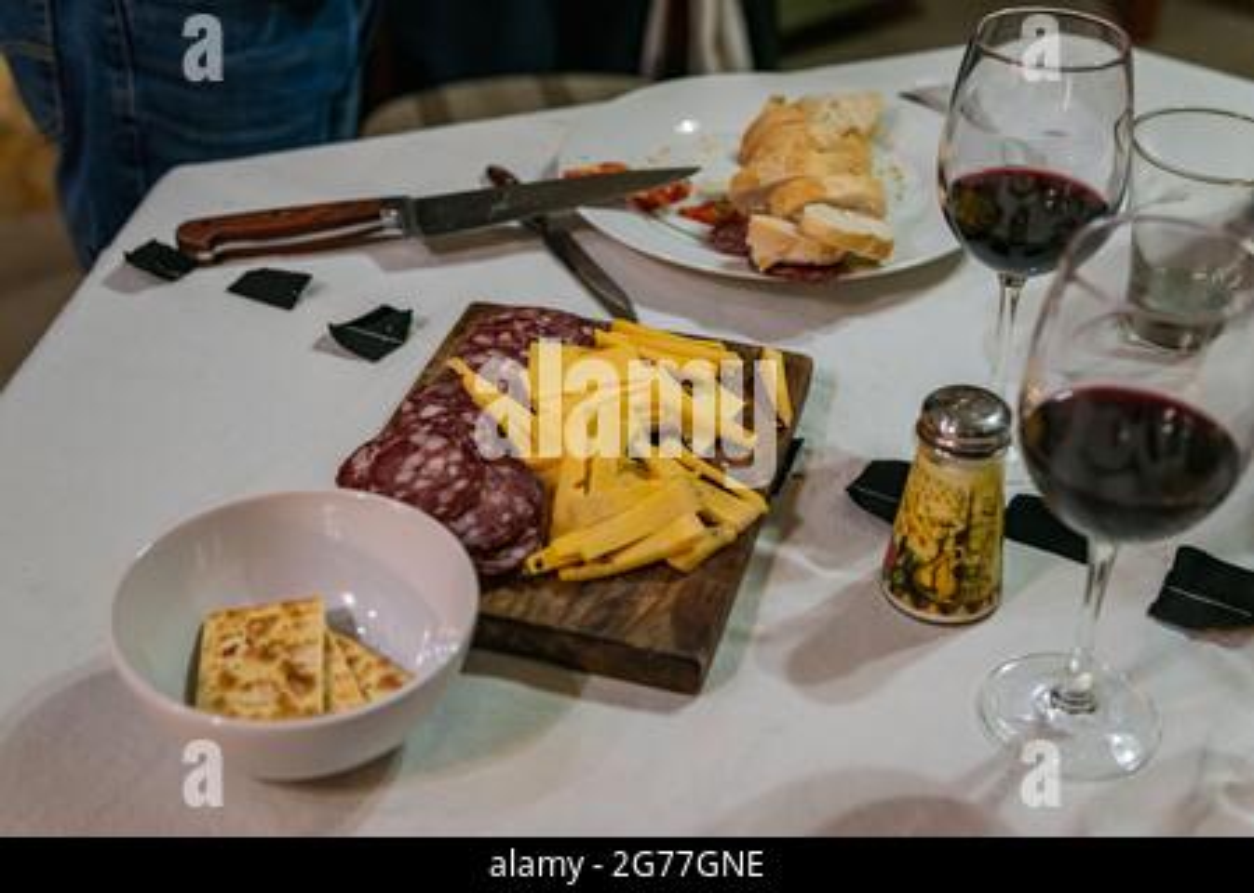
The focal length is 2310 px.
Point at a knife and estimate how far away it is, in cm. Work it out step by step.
Location: (400, 213)
Endpoints: (182, 246), (696, 168)
Span in pixels = √((696 − 182)² + (246 − 168)²) = 520 px
Actual span ≈ 29.1 cm
Depth = focal length × actual span / span in pixels = 2310 × 29.1 / 520 = 129.3 cm
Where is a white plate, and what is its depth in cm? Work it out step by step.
Location: (713, 152)
Endpoints: (562, 146), (934, 179)
Span in pixels = √((934 − 562)² + (179 − 146)²) = 373 px
Actual span ≈ 22.6 cm
Depth = focal length × actual span / span in pixels = 2310 × 22.6 / 373 = 140.0 cm
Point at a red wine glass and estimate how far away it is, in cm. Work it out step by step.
Location: (1034, 146)
Endpoints: (992, 386), (1062, 9)
Span in pixels = √((1062 − 992)² + (386 − 9)²) = 383 px
Actual span ≈ 17.9 cm
Depth = focal length × actual span / span in pixels = 2310 × 17.9 / 383 = 108.0 cm
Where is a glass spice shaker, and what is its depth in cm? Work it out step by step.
Location: (953, 512)
Endpoints: (937, 620), (970, 386)
Span in pixels = √((970 − 937)² + (620 − 386)²) = 236 px
Actual span ≈ 10.3 cm
Depth = focal length × actual span / span in pixels = 2310 × 10.3 / 236 = 100.8 cm
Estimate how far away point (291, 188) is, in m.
1.371
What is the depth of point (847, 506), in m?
1.096
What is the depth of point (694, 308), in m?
1.253
